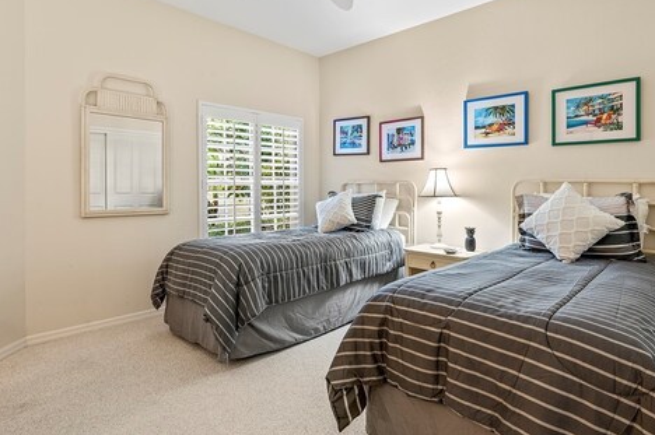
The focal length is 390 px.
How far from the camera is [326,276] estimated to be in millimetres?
3035

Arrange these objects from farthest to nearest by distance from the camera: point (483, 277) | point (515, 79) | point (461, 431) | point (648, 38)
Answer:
point (515, 79)
point (648, 38)
point (483, 277)
point (461, 431)

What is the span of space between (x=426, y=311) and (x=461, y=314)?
0.14 m

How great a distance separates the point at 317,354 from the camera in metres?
2.80

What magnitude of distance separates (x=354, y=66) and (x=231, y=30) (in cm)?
147

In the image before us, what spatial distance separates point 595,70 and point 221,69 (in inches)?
131

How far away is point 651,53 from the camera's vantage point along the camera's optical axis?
2658 millimetres

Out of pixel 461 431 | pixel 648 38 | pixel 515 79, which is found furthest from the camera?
pixel 515 79

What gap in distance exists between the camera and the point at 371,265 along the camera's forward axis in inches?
136

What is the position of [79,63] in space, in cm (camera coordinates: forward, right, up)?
(303, -200, 124)

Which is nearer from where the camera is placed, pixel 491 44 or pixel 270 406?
pixel 270 406

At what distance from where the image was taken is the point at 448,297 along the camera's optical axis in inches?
62.7

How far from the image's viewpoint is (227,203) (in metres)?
4.07

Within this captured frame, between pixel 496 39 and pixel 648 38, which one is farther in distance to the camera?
pixel 496 39

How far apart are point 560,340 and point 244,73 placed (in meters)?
3.86

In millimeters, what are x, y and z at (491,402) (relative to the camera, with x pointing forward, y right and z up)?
(1353, 558, -625)

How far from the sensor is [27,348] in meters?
2.86

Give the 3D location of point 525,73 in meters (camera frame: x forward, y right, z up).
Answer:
(3.24, 1.68, 1.23)

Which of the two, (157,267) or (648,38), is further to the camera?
(157,267)

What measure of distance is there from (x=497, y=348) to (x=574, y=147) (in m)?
2.37

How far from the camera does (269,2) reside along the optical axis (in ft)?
11.2

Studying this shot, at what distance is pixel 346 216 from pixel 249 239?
98 centimetres

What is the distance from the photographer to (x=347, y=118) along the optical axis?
462 cm
